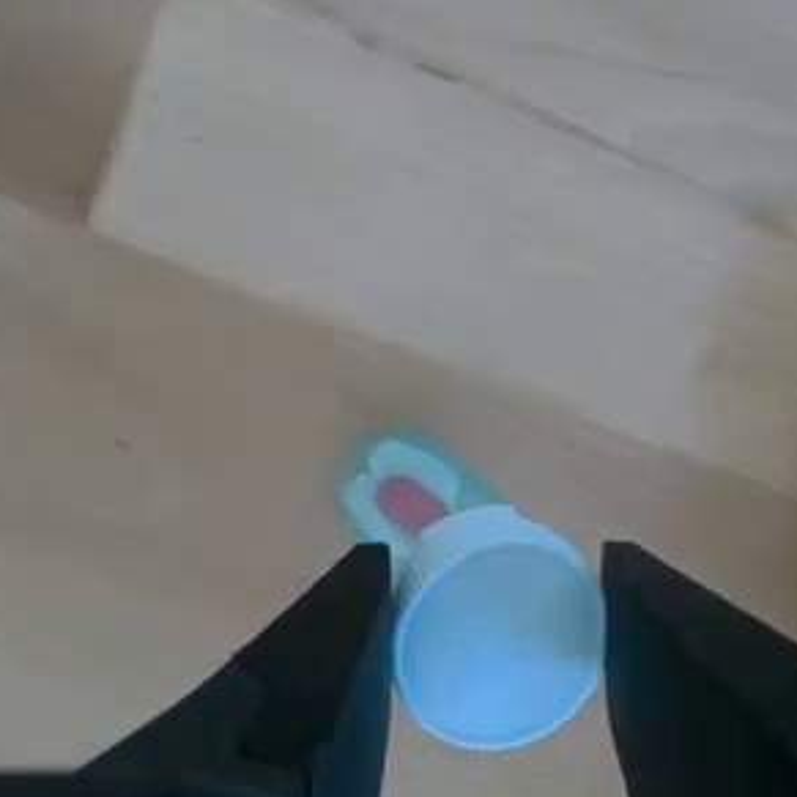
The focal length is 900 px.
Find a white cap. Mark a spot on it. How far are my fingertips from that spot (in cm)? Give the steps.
Where the fingertips would meet: at (507, 577), depth ≈ 10.9 cm
White cap: at (497, 658), depth ≈ 10.3 cm
Ahead = object depth − fingertip depth = 10.3 − 10.9 = -0.6 cm
Right of the fingertips ≈ -0.2 cm
Down from the fingertips ≈ 0.8 cm
Straight-line distance = √(ahead² + right² + down²) = √((-0.6)² + (-0.2)² + 0.8²) = 1.0 cm
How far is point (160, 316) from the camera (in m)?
0.15
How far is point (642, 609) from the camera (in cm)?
9.0
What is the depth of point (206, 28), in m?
0.14
